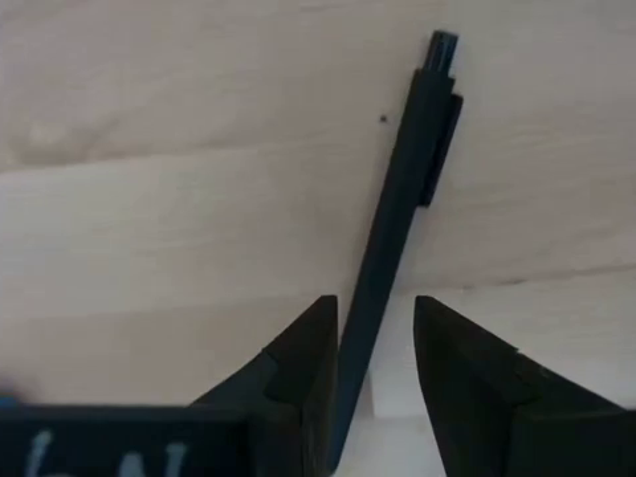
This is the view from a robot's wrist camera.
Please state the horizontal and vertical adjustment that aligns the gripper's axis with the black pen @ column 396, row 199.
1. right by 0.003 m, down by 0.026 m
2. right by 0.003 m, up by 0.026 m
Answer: 2. right by 0.003 m, up by 0.026 m
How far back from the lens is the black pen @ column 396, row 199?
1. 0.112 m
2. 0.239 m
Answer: 1. 0.112 m
